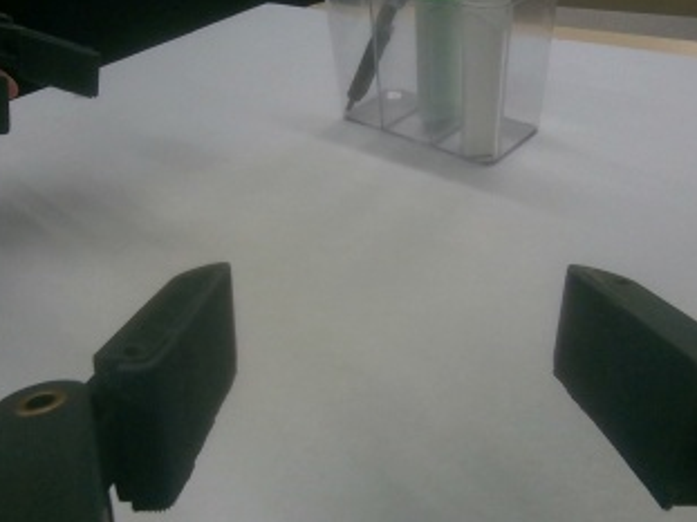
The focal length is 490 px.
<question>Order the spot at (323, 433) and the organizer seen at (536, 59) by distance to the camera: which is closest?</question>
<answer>The spot at (323, 433), it seems.</answer>
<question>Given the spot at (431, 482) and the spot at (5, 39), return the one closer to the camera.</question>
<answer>The spot at (431, 482).</answer>
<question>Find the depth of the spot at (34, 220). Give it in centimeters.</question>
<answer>It's roughly 30.1 centimeters from the lens.</answer>
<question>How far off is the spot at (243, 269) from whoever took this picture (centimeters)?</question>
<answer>About 24.2 centimeters from the camera.</answer>
